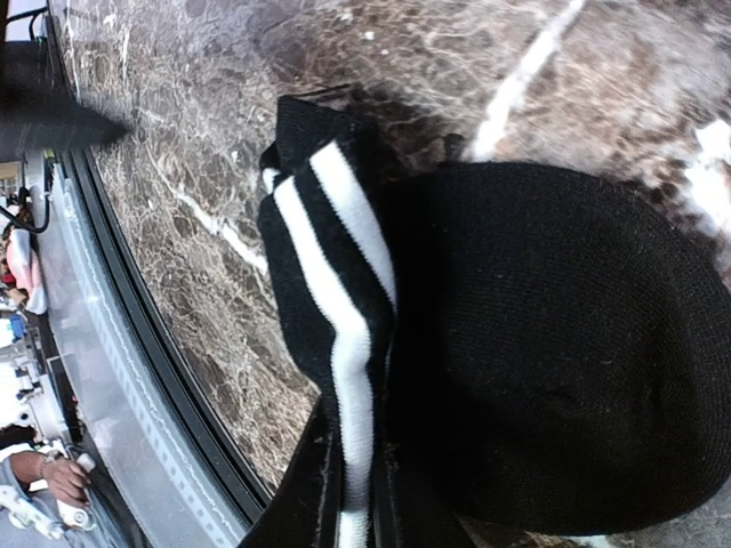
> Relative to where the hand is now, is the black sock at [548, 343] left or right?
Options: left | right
right
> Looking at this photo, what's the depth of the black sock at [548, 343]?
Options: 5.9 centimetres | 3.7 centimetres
5.9 centimetres
